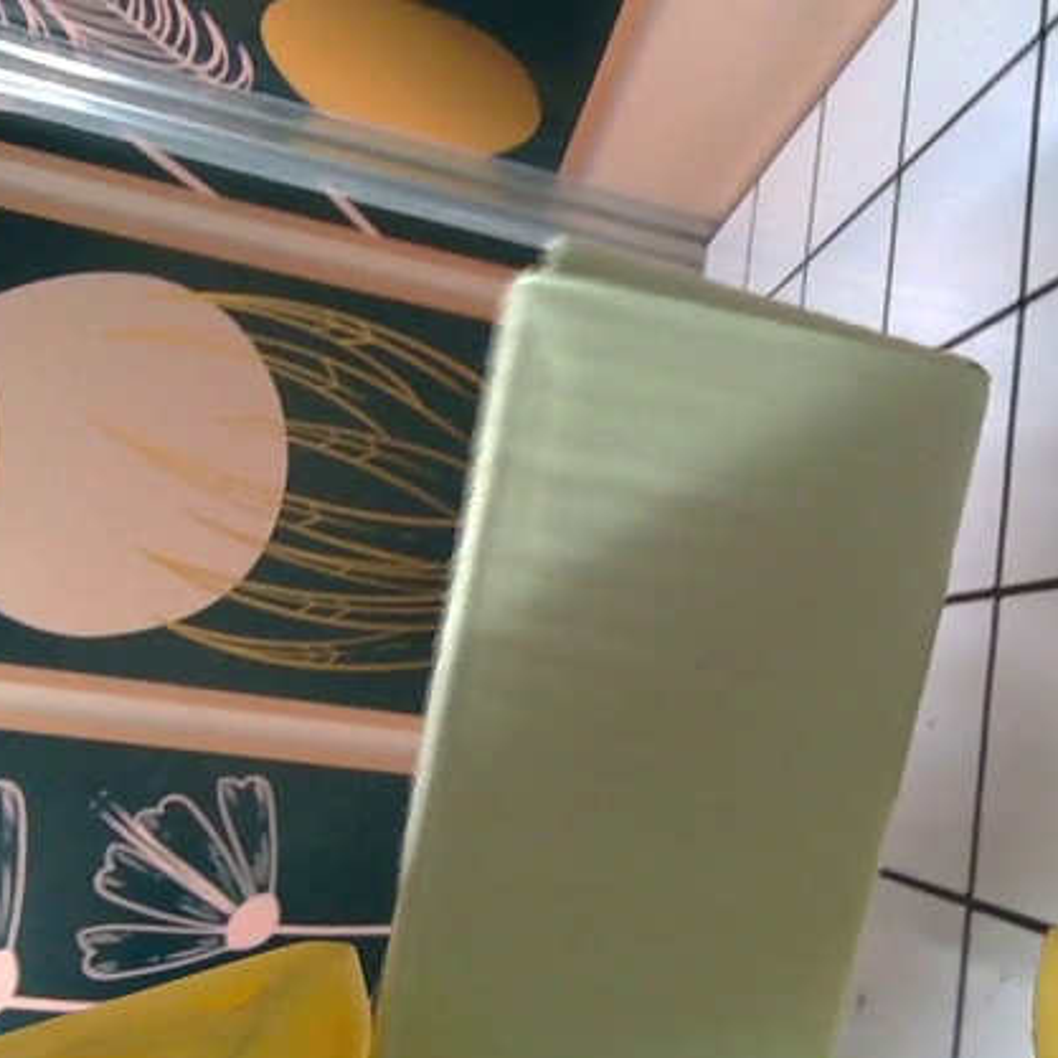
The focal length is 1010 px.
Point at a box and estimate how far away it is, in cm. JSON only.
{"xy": [676, 762], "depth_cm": 8.4}
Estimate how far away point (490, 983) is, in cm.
8.4
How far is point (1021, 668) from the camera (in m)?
0.31
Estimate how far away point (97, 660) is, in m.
0.68
